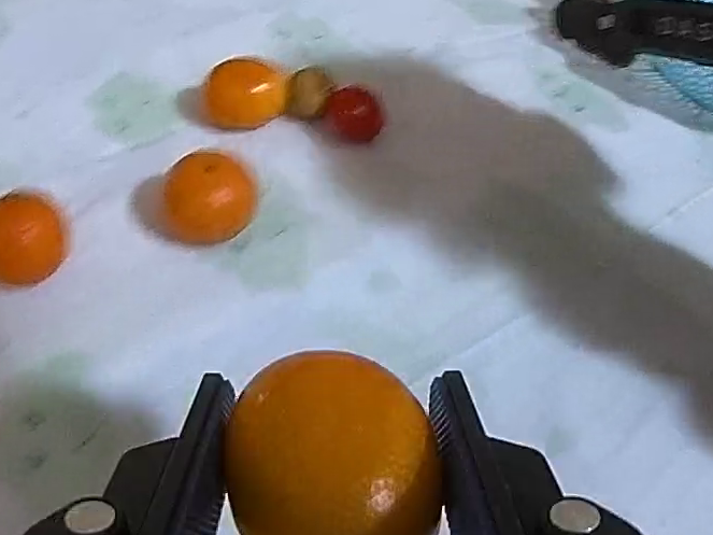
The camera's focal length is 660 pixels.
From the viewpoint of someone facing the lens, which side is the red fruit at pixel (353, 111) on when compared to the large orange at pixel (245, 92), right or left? Left
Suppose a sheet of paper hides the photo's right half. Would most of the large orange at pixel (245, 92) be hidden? No
